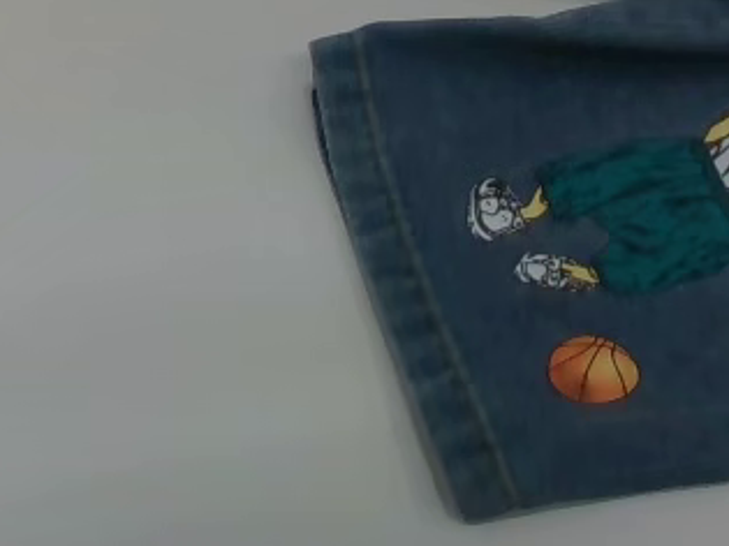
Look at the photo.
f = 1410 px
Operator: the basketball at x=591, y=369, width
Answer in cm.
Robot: Just about 2.4 cm.
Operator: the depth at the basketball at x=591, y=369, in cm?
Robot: Close to 39.8 cm.
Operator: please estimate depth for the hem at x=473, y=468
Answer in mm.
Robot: Around 386 mm.
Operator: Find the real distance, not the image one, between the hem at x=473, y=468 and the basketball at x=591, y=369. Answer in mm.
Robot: The distance is about 46 mm.
